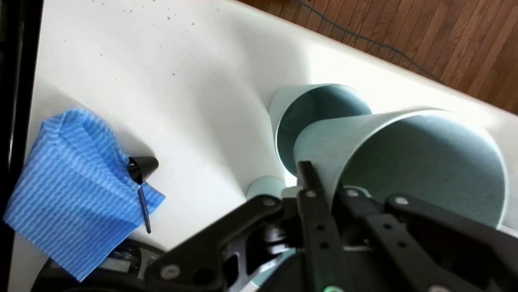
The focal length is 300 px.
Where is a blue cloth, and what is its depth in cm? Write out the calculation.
Position in the image: (74, 211)
Opposite edges: (35, 245), (116, 142)
Span in the image = sqrt((116 - 35)^2 + (245 - 142)^2) = 131 px
Actual span ≈ 16.2 cm
Distance from the camera = focal length * actual span / span in the image = 300 * 16.2 / 131 = 37.1 cm
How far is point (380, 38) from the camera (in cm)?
133.8
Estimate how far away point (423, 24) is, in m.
1.335
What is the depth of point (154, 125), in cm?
35.2
